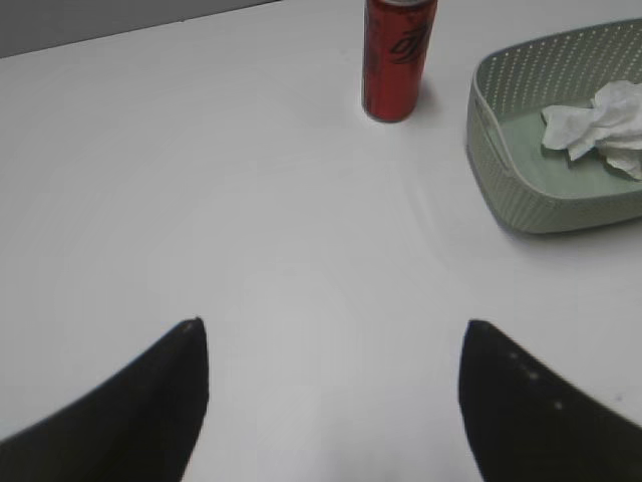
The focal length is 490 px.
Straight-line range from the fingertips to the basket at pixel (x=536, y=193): 28.3 centimetres.
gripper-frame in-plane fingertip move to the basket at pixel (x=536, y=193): 14.8 centimetres to the right; 2.9 centimetres down.
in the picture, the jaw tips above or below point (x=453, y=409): Above.
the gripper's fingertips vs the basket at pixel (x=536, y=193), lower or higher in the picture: Lower.
